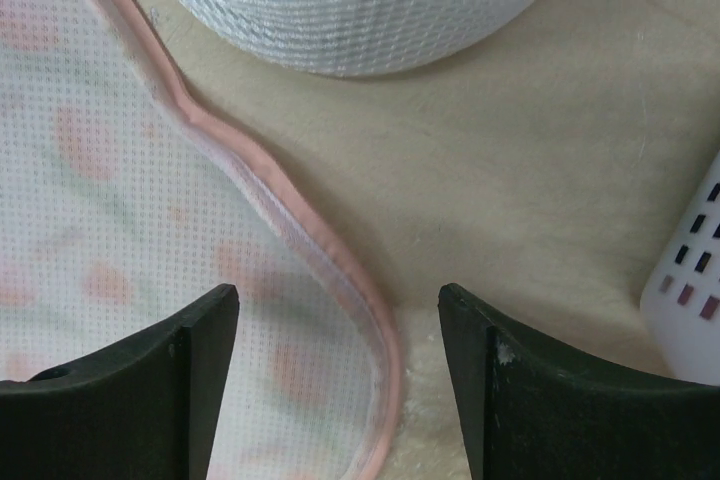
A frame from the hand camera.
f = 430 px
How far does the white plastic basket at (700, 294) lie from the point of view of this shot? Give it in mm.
119 mm.
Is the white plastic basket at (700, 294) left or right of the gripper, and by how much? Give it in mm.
101 mm to the right.
